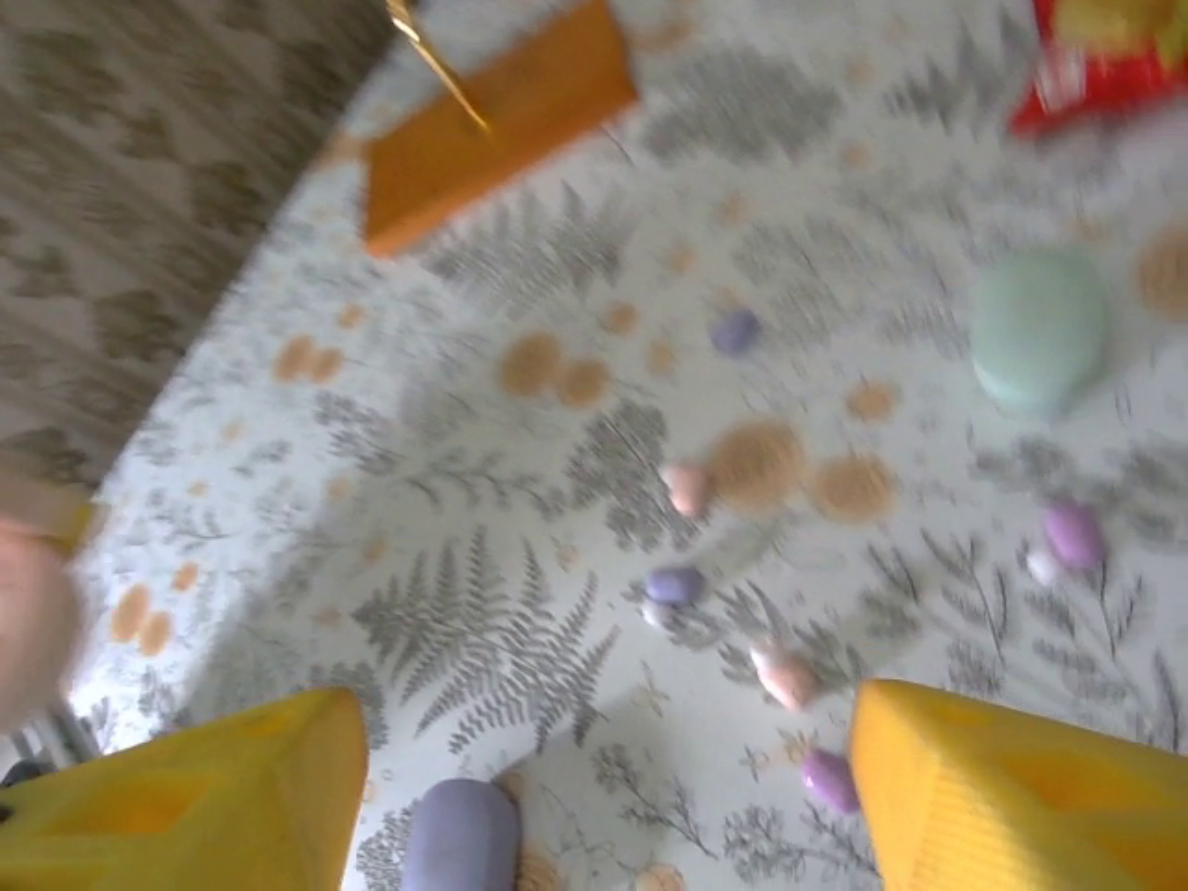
the purple closed case at (461, 838) depth value: 11 inches.
estimated 3D distance, the purple closed case at (461, 838) to the green case at (1040, 333): 11 inches.
